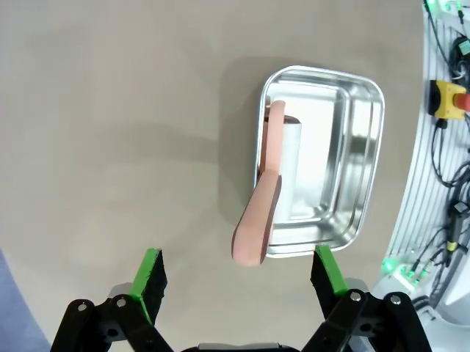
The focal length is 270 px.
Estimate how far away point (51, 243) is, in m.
0.282
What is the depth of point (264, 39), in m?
0.243
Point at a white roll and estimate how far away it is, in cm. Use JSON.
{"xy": [292, 126], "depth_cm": 23.2}
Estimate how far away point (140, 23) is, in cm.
21.9
